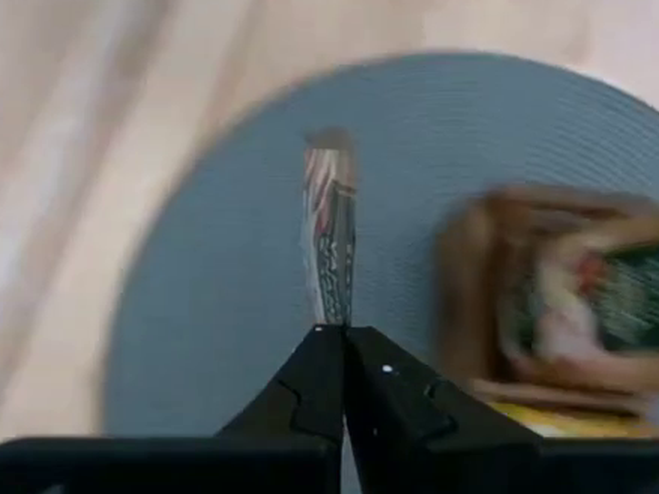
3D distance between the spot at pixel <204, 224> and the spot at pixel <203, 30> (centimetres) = 11.5
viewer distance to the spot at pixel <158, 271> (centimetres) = 22.9
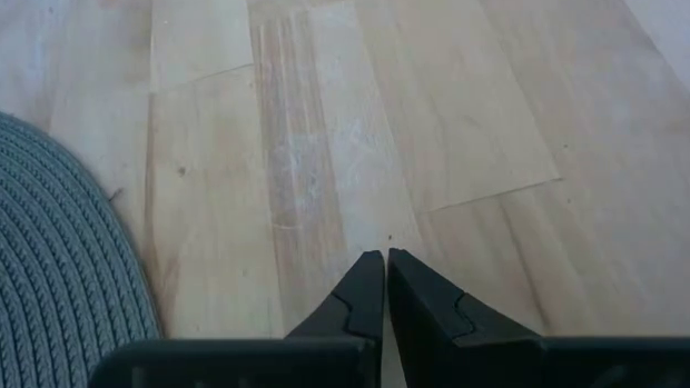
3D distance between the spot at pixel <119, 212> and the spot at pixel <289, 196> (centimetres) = 6.4
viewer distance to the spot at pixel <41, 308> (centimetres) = 11.8
